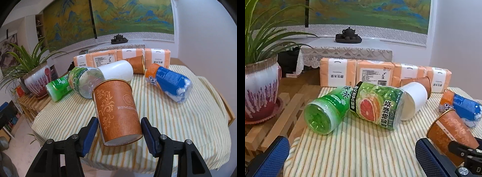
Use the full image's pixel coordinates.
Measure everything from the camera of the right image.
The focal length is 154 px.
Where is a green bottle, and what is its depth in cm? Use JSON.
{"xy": [327, 111], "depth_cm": 25.6}
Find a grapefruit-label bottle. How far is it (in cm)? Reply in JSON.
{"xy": [377, 105], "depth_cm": 28.0}
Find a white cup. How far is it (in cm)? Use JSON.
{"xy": [414, 97], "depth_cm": 31.3}
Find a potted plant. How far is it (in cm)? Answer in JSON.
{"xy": [250, 87], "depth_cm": 25.9}
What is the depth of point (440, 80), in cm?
46.9
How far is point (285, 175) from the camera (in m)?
0.190
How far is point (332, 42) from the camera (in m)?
1.290
